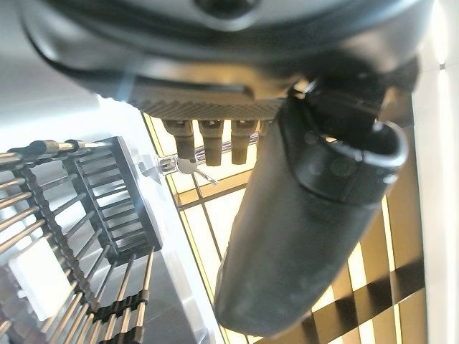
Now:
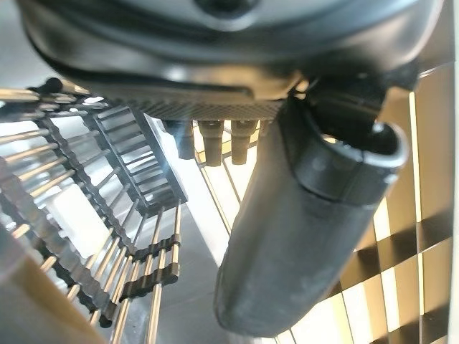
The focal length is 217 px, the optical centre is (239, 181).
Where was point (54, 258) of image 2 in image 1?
[8, 322]
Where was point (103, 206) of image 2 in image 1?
[69, 258]
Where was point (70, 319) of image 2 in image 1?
out of view
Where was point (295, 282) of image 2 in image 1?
on the gripper
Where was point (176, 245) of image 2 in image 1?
[142, 304]
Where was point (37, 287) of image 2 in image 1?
out of view
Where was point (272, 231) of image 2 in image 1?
on the gripper
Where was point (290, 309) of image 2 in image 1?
on the gripper
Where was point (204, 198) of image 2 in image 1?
[179, 246]
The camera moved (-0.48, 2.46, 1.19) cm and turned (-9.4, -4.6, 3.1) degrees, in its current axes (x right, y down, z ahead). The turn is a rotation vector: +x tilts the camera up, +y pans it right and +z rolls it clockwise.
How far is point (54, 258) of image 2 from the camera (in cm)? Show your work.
Match in image 1: (8, 322)
Lens distortion: too large to triangulate
Estimated depth: about 17.8 cm
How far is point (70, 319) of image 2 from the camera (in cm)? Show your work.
Match in image 1: out of view, so can't triangulate
Estimated depth: about 6.4 cm
